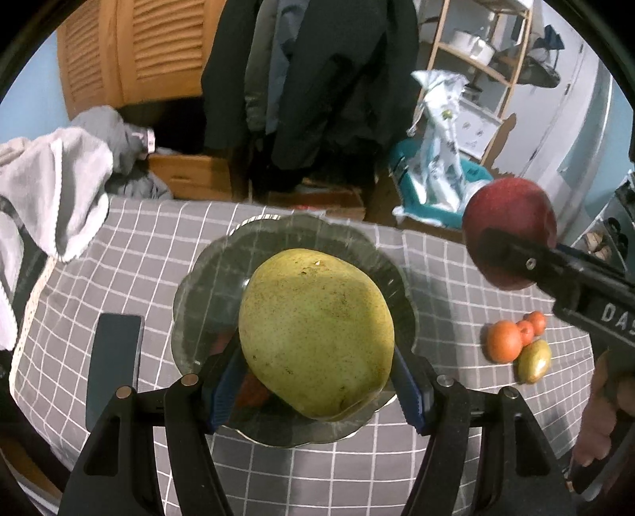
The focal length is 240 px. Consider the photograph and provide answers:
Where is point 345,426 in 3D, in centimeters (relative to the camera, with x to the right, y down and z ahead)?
(2.4, 13.0, 16.9)

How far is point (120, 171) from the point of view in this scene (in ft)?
1.595

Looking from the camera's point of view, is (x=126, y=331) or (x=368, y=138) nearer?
(x=126, y=331)

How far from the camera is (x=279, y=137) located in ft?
1.437

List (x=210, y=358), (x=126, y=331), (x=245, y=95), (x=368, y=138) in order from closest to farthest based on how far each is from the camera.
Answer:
(x=210, y=358)
(x=126, y=331)
(x=245, y=95)
(x=368, y=138)

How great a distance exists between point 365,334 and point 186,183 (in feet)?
2.752

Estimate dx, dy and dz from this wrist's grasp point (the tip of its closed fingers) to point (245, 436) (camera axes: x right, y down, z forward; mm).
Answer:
(-58, 104, 30)

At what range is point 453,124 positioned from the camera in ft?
1.265

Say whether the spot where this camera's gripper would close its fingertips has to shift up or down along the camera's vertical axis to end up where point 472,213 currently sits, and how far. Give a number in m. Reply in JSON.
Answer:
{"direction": "up", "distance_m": 0.066}

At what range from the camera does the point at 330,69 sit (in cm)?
31.9

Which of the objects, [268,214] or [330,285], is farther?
[268,214]

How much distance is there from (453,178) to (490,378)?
0.444 m

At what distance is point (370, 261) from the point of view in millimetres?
266

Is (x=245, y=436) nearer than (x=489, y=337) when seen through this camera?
Yes

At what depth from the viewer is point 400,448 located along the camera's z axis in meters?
0.186

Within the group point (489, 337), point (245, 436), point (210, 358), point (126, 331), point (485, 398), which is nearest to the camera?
point (485, 398)

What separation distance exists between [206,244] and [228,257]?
0.040 metres

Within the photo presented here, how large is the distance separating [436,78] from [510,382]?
1.816 feet

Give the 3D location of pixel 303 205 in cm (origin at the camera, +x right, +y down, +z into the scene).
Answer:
(-3.8, -19.6, 75.1)

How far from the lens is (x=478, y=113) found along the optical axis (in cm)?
49.2

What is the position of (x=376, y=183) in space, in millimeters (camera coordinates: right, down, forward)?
(171, -239, 651)

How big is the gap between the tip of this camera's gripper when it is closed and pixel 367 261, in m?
0.154

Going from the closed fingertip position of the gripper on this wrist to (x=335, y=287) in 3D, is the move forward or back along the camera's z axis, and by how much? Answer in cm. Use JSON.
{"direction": "back", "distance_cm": 4.3}

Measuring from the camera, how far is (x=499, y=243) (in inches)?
4.00

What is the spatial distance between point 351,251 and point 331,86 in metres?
0.331

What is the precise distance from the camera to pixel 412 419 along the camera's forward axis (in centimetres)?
6.7

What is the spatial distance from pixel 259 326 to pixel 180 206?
0.307 m
